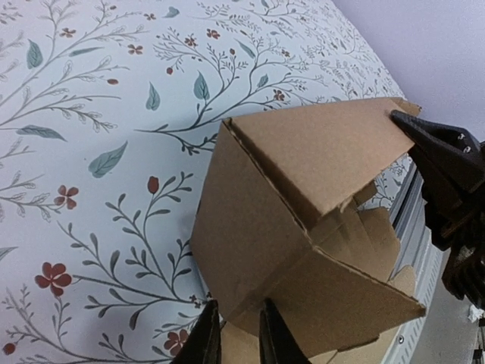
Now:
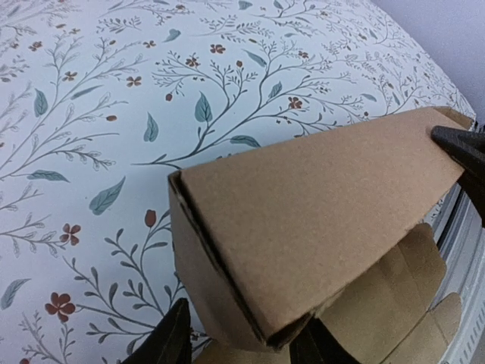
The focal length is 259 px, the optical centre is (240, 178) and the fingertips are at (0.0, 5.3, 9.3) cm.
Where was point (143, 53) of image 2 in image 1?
[144, 24]
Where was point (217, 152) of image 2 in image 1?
[214, 129]
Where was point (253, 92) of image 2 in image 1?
[244, 79]
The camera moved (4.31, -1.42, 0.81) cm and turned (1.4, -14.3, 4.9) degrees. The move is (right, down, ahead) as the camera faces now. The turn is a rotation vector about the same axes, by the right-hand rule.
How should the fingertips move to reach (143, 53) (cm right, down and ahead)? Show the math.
Same point in image 1: (144, 24)
Lens distortion: too large to triangulate
Depth ≈ 21.3 cm
Right of the camera ≈ -9.1 cm
Down from the camera ≈ -11.7 cm
From the fingertips = (right, down, depth) − fingertips = (-9.1, -11.7, 21.3) − (0.0, 5.3, 9.3) = (-9.1, -17.0, 12.0) cm
If I closed now, would that point be between the fingertips? no
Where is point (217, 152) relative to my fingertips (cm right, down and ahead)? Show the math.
Same point in image 1: (214, 129)
Lens distortion: small
With the camera's turn undone = (214, 129) rotated by (-1.4, 14.3, -4.9) degrees = (275, 135)
Disparity in x = 275 − 217 = 58 px
Pixels from centre = 275 − 240 = 35 px
Depth = (focal length × move right − pixels from centre × move ahead) / disparity = (259 × 4.31 − 35 × 0.81) / 58 = (1116.29 − 28.35) / 58 = 1087.94 / 58 = 18.8 cm
Right of the camera = (x − centre x) × depth / focal length = (217 − 240) × 18.8 / 259 = -1.7 cm
Down from the camera = (y − centre y) × depth / focal length = (152 − 178) × 18.8 / 259 = -1.9 cm
From the fingertips = (right, down, depth) − fingertips = (-1.7, -1.9, 18.8) − (0.0, 5.3, 9.3) = (-1.7, -7.2, 9.5) cm
If I closed now, would that point be between the fingertips? no
